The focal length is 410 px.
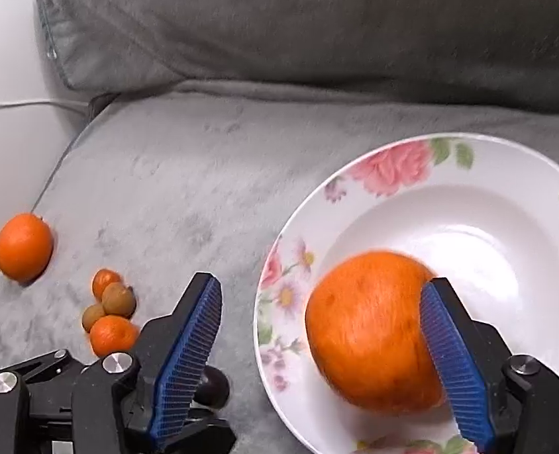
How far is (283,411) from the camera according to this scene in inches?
7.02

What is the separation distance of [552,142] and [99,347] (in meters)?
0.321

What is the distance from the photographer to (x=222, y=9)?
0.266 meters

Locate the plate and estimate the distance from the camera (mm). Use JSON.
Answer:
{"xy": [534, 186], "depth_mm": 173}

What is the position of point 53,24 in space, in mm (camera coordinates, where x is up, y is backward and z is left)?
(233, -394, 281)

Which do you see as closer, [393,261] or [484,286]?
[393,261]

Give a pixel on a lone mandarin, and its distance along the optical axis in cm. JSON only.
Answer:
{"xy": [24, 245], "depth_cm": 36.7}

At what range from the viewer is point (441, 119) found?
0.813 ft

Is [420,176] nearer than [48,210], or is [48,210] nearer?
[420,176]

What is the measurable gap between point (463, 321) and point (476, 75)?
0.642ft

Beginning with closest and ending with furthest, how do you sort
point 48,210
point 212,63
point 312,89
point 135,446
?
point 135,446
point 312,89
point 212,63
point 48,210

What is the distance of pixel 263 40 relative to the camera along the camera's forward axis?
0.280 metres

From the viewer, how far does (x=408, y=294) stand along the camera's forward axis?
0.141m

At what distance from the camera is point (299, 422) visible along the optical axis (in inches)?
6.84

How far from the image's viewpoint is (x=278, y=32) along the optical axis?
265mm

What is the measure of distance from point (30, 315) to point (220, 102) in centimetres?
29.4

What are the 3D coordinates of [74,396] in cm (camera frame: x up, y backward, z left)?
(-3.5, -7.0, 4.1)

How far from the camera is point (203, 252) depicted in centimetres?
29.1

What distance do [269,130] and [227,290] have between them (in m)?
0.134
